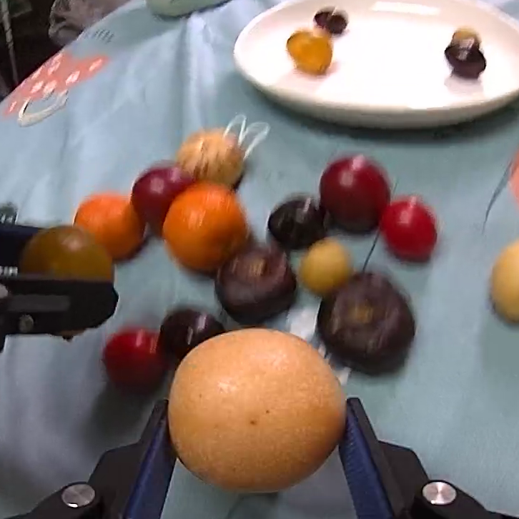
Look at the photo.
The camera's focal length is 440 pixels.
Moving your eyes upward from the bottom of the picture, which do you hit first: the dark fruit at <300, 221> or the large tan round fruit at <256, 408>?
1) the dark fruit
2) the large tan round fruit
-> 2
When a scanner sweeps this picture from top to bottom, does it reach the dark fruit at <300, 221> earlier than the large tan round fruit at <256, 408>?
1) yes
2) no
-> 1
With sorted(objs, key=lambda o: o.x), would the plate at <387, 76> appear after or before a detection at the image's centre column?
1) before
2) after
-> 2
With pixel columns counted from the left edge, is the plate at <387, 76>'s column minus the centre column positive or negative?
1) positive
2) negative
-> 1
